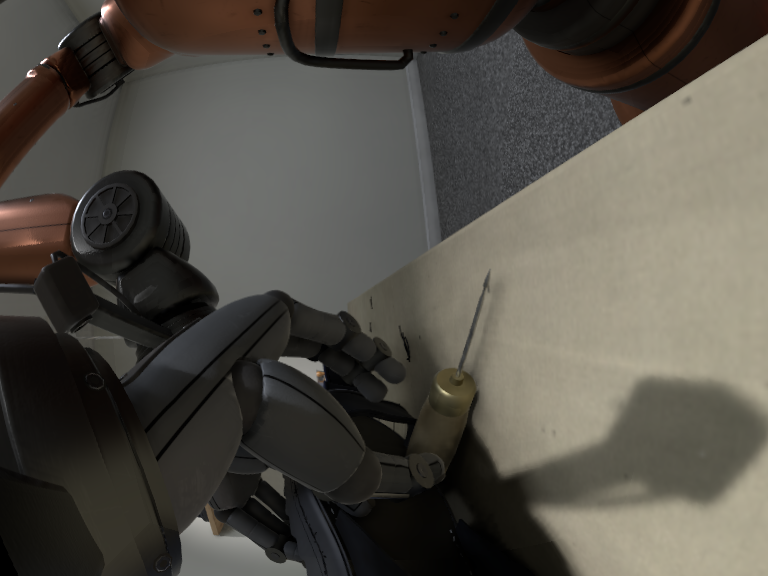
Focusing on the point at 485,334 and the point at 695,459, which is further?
the point at 485,334

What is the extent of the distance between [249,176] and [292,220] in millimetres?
450

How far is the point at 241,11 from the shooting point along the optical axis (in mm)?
185

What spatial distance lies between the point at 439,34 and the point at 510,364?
0.927ft

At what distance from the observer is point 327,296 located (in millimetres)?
2181

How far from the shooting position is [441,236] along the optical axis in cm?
232.1

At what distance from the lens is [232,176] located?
213.6cm

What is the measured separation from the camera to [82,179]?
5.592 ft

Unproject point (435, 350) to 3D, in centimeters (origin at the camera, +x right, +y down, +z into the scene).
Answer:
(3.0, 3.6, 19.8)

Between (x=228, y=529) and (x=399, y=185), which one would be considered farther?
(x=399, y=185)

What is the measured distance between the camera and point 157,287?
15.7 centimetres

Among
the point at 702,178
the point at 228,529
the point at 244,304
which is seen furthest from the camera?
the point at 228,529

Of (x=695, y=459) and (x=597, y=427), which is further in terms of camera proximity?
(x=597, y=427)

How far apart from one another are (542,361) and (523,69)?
1.478 metres

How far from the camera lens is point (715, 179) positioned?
0.121ft

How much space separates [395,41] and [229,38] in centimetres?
14.6

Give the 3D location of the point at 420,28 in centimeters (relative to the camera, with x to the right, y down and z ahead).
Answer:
(3.1, -21.8, 23.4)

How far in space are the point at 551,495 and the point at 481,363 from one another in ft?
0.206

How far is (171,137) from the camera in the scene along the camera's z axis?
207.3cm

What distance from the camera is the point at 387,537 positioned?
13.5 centimetres

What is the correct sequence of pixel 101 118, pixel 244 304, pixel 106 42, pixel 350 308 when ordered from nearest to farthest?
1. pixel 244 304
2. pixel 106 42
3. pixel 350 308
4. pixel 101 118

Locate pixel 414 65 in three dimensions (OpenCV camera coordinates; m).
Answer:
(0.250, -1.823, 2.435)

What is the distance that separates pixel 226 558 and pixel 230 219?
6.358 ft
